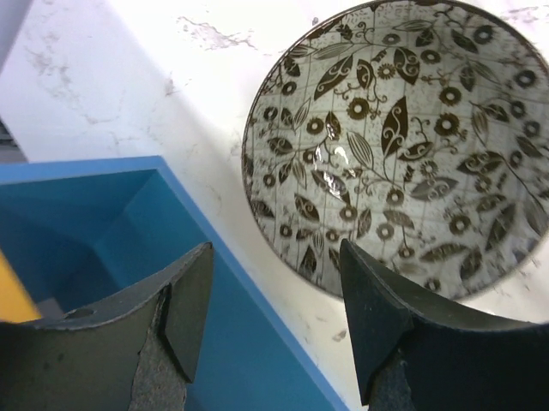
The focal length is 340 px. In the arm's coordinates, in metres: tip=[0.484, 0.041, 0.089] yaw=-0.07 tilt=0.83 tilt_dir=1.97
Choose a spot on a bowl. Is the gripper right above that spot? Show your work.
Bowl: pixel (395, 136)
Where the gripper would land: (277, 247)
Gap right in the picture ~ 0.042 m
Gap up in the picture ~ 0.050 m
Picture right, in the arm's axes = (cos(yaw), sin(yaw)) = (cos(-0.07), sin(-0.07)) = (0.998, -0.070)
Picture up, in the arm's axes = (-sin(yaw), cos(yaw)) = (0.070, 0.998)
Move = gap right * picture right + gap up * picture up = 0.042 * (0.998, -0.070) + 0.050 * (0.070, 0.998) = (0.045, 0.047) m
Goal = tip + move = (0.484, 0.041) + (0.045, 0.047) = (0.529, 0.088) m
Length of the move = sqrt(0.045**2 + 0.047**2) = 0.065 m
Lined up (within 0.02 m)? 0.065 >= 0.02, so no
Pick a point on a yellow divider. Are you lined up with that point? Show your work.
Yellow divider: pixel (18, 308)
Where the gripper would land: (277, 247)
Gap right in the picture ~ -0.083 m
Gap up in the picture ~ -0.019 m
Picture right, in the arm's axes = (cos(yaw), sin(yaw)) = (cos(-0.07), sin(-0.07)) = (0.998, -0.070)
Picture up, in the arm's axes = (-sin(yaw), cos(yaw)) = (0.070, 0.998)
Move = gap right * picture right + gap up * picture up = -0.083 * (0.998, -0.070) + (-0.019) * (0.070, 0.998) = (-0.084, -0.013) m
Goal = tip + move = (0.484, 0.041) + (-0.084, -0.013) = (0.400, 0.028) m
Length of the move = sqrt((-0.084)**2 + (-0.013)**2) = 0.085 m
Lined up (within 0.02 m)? 0.085 >= 0.02, so no
